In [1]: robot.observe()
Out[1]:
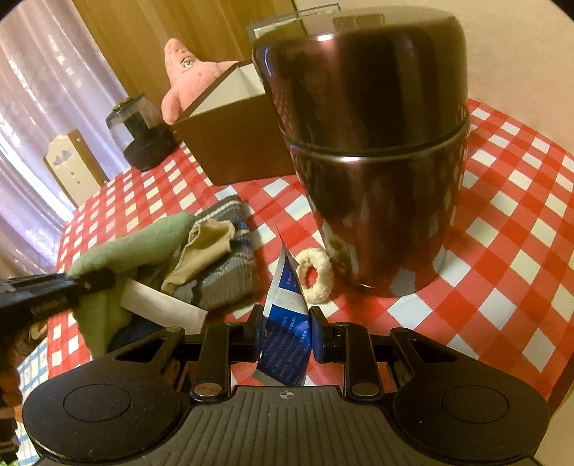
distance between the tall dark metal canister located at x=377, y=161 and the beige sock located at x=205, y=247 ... 0.199 m
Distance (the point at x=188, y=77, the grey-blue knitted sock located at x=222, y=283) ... 0.457 m
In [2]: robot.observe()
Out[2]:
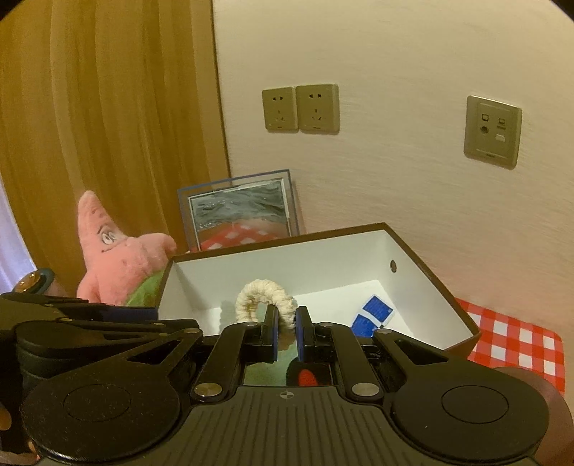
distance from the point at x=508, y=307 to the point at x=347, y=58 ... 0.494 m
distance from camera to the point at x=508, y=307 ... 0.333 m
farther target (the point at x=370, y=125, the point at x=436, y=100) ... the point at x=370, y=125
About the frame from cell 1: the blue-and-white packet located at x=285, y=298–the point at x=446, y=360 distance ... 0.077 m
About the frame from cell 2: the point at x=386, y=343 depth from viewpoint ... 0.079 m
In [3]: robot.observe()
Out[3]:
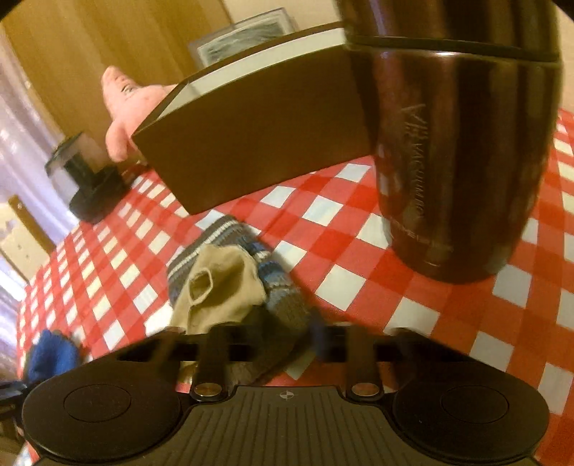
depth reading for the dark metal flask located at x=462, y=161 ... 0.087 m
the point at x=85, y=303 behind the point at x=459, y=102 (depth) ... 0.207 m
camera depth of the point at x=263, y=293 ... 0.161 m
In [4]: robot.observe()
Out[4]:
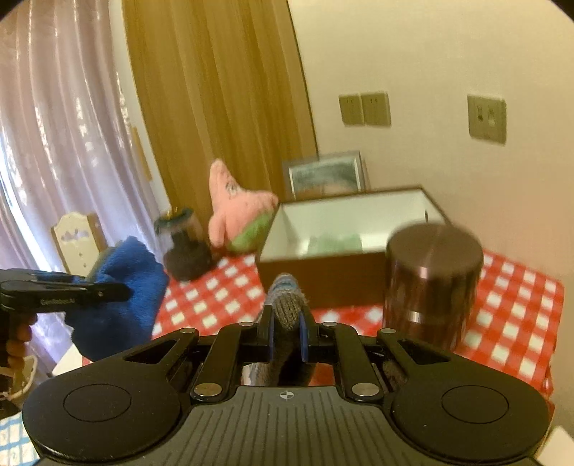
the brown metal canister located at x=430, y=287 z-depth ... 0.215 m
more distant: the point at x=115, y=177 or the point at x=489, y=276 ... the point at x=115, y=177
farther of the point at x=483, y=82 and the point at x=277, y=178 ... the point at x=277, y=178
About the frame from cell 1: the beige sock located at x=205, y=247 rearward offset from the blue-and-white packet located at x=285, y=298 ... 0.137 m
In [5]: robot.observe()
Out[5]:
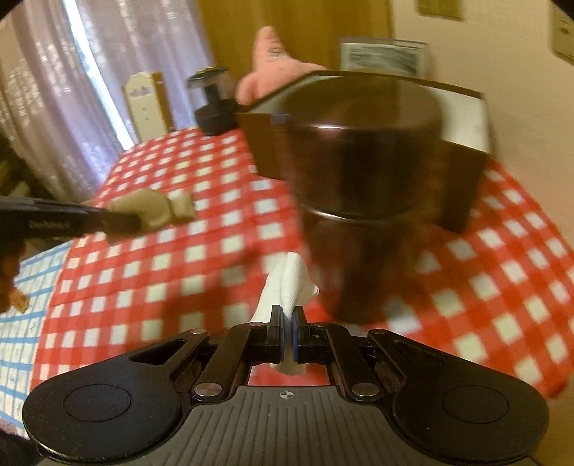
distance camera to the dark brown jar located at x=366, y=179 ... 0.127 m
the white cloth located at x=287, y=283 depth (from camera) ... 0.142 m
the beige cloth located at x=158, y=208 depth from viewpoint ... 0.220 m
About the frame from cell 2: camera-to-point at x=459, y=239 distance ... 0.365 m
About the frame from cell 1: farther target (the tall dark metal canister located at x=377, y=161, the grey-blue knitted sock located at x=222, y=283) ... the grey-blue knitted sock
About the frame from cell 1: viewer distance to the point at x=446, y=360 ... 0.066 m
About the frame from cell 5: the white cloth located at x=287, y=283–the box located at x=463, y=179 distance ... 0.229 m
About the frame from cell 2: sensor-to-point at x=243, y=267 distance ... 0.407 m
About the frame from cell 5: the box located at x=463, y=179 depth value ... 0.234 m
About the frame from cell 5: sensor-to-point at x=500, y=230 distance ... 0.273 m
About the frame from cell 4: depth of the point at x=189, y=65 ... 0.545 m
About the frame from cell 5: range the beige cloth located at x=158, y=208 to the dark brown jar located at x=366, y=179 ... 0.181 m
